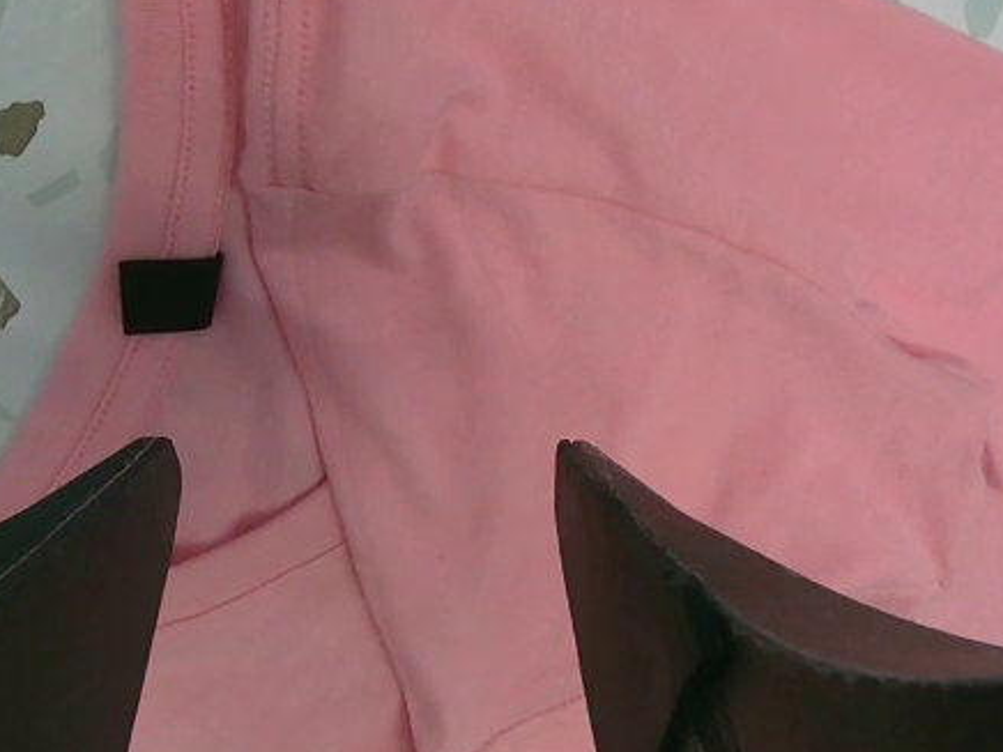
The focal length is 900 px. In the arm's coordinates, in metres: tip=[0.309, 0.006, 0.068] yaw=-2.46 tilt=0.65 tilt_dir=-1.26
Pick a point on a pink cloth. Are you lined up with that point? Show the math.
Pink cloth: at (548, 162)
Going straight down, the gripper lands at: (305, 359)
Error right in the picture ≈ 0.058 m
Error up in the picture ≈ 0.043 m
Picture right, in the arm's axes = (cos(yaw), sin(yaw)) = (cos(-2.46), sin(-2.46)) = (-0.777, -0.630)
Picture up, in the arm's axes = (-sin(yaw), cos(yaw)) = (0.630, -0.777)
Move = error right × picture right + error up × picture up = 0.058 × (-0.777, -0.630) + 0.043 × (0.630, -0.777) = (-0.018, -0.070) m
Target = tip + move = (0.309, 0.006) + (-0.018, -0.070) = (0.291, -0.064) m
Length of the move = √((-0.018)² + (-0.070)²) = 0.072 m
Lined up (within 0.02 m)? 0.072 ≥ 0.02, so no
